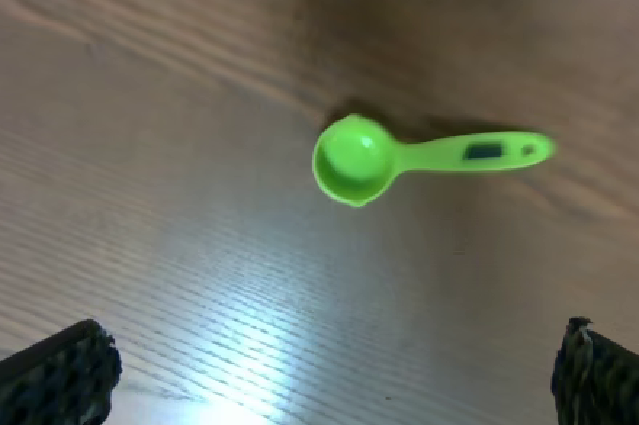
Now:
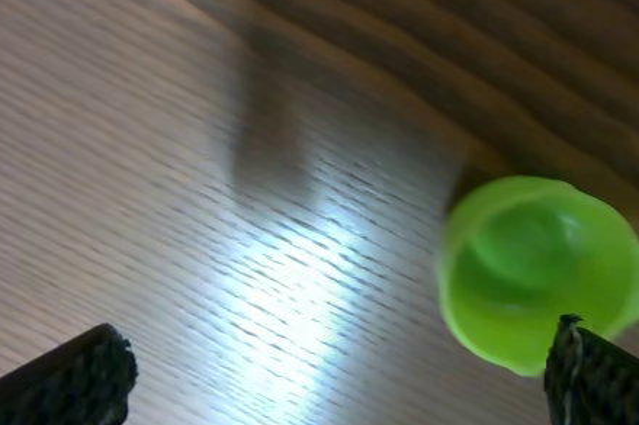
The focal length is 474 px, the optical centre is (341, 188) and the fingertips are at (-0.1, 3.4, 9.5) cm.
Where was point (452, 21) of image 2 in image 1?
[308, 67]
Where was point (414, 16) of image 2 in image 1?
[292, 66]
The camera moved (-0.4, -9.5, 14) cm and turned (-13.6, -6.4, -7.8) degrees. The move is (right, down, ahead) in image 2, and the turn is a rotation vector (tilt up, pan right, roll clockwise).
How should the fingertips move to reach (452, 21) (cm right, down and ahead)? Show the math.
Same point in image 1: (308, 67)
Lens distortion: small
Without the rotation = (308, 67) rotated by (13.6, 6.4, 7.8) degrees = (387, -63)
Disparity in y = -63 - 21 = -84 px
Pixels from centre = -63 - 188 = -251 px
Depth = (focal length · move down - pixels from centre · move ahead) / disparity = (474 · (-9.5) - (-251) · 14) / (-84) = (-4503 - (-3514)) / (-84) = -989 / (-84) = 11.8 cm
Right of the camera = (x - centre x) · depth / focal length = (452 - 341) · 11.8 / 474 = 2.8 cm
Down from the camera = (y - centre y) · depth / focal length = (21 - 188) · 11.8 / 474 = -4.2 cm
From the fingertips = (right, down, depth) - fingertips = (2.8, -4.2, 11.8) - (-0.1, 3.4, 9.5) = (2.9, -7.6, 2.3) cm
Would the fingertips close on that exact spot? no
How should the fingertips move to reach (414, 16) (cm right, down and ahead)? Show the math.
Same point in image 1: (292, 66)
Lens distortion: small
Without the rotation = (292, 66) rotated by (13.6, 6.4, 7.8) degrees = (370, -66)
Disparity in y = -66 - 16 = -82 px
Pixels from centre = -66 - 188 = -254 px
Depth = (focal length · move down - pixels from centre · move ahead) / disparity = (474 · (-9.5) - (-254) · 14) / (-82) = (-4503 - (-3556)) / (-82) = -947 / (-82) = 11.5 cm
Right of the camera = (x - centre x) · depth / focal length = (414 - 341) · 11.5 / 474 = 1.8 cm
Down from the camera = (y - centre y) · depth / focal length = (16 - 188) · 11.5 / 474 = -4.2 cm
From the fingertips = (right, down, depth) - fingertips = (1.8, -4.2, 11.5) - (-0.1, 3.4, 9.5) = (1.9, -7.6, 2.0) cm
Would the fingertips close on that exact spot? no
